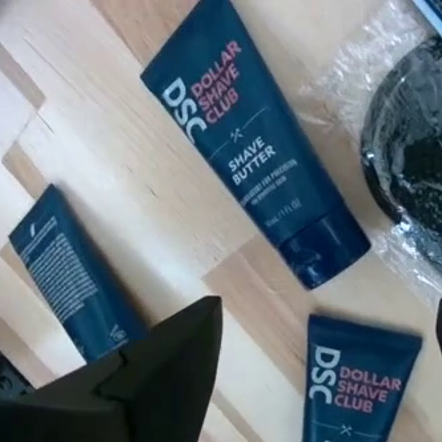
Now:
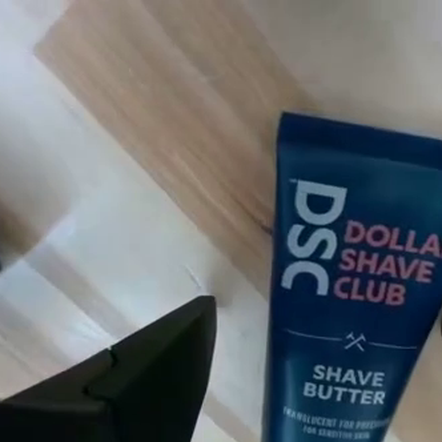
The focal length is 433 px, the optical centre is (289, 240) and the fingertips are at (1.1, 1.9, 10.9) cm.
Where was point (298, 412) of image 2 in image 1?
out of view
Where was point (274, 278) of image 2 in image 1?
[306, 393]
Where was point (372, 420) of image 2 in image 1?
out of view
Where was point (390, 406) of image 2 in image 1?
out of view
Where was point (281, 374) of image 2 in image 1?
out of view
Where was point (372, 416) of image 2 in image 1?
out of view
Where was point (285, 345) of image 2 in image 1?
[310, 428]
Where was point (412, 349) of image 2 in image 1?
[378, 437]
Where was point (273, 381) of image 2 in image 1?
out of view
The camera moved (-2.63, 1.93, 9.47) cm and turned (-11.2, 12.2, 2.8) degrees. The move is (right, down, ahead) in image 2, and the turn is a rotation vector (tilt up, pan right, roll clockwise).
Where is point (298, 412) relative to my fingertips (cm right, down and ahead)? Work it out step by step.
In image 1: out of view, so can't triangulate
Estimated depth ≈ 9.6 cm
Right of the camera = (x - centre x) × depth / focal length = (298 - 289) × 9.6 / 433 = 0.2 cm
Down from the camera = (y - centre y) × depth / focal length = (412 - 240) × 9.6 / 433 = 3.8 cm
From the fingertips = (right, down, depth) - fingertips = (0.2, 3.8, 9.6) - (1.1, 1.9, 10.9) = (-0.9, 1.9, -1.3) cm
Between the fingers? maybe
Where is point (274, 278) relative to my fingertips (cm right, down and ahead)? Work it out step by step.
In image 1: (306, 393)
Lens distortion: small
Corrected for the turn = (306, 393) rotated by (11.2, -12.2, -2.8) degrees = (219, 305)
Shift in x = 219 - 274 = -55 px
Pixels from centre = 219 - 289 = -70 px
Depth = (focal length × move right - pixels from centre × move ahead) / shift = (433 × (-2.63) - (-70) × 9.47) / (-55) = (-1138.79 - (-662.9)) / (-55) = -475.89 / (-55) = 8.7 cm
Right of the camera = (x - centre x) × depth / focal length = (274 - 289) × 8.7 / 433 = -0.3 cm
Down from the camera = (y - centre y) × depth / focal length = (278 - 240) × 8.7 / 433 = 0.8 cm
From the fingertips = (right, down, depth) - fingertips = (-0.3, 0.8, 8.7) - (1.1, 1.9, 10.9) = (-1.4, -1.1, -2.2) cm
Between the fingers? maybe
